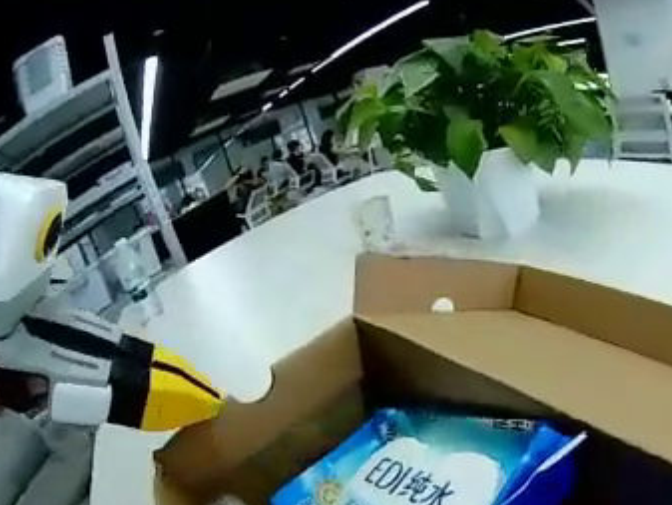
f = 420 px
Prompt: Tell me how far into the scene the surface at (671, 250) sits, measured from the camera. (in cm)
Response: 37.4 centimetres

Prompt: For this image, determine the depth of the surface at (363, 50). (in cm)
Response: 590.7 centimetres

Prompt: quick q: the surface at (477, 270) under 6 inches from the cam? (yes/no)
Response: No

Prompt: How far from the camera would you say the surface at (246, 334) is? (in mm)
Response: 580 millimetres

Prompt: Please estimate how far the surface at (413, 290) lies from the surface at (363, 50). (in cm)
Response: 642.2 centimetres

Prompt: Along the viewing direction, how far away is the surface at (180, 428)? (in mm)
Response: 219 millimetres

